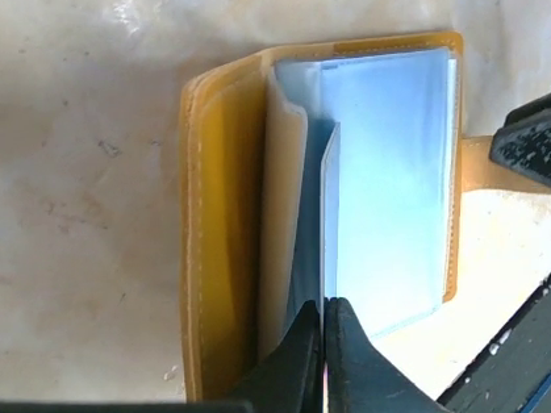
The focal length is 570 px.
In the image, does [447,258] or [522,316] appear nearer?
[447,258]

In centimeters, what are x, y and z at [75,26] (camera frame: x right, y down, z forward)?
(-4.3, -3.9, 13.1)

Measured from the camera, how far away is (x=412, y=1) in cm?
18.6

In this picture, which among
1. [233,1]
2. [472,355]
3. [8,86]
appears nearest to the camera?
[8,86]

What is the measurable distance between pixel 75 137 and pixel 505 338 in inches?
8.99

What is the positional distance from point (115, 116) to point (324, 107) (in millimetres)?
54

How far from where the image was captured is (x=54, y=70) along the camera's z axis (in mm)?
130

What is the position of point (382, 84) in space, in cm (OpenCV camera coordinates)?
(3.2, -3.6, 16.9)

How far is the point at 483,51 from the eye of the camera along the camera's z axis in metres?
0.213

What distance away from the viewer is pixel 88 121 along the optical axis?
0.137 metres

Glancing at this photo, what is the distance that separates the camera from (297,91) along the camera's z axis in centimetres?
15.0

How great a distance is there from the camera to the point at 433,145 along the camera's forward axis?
0.190 metres

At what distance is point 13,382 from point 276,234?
0.240 feet

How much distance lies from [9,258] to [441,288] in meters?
0.147

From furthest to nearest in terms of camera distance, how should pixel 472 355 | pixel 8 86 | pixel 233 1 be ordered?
pixel 472 355, pixel 233 1, pixel 8 86

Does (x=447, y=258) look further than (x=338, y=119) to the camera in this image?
Yes

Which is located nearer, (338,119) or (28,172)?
(28,172)

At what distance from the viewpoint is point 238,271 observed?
0.133m

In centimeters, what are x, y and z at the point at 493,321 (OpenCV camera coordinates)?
(10.7, 5.6, 26.7)

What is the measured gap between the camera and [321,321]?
130 mm

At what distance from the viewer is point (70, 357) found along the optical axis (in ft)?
0.482

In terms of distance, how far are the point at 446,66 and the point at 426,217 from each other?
51 mm
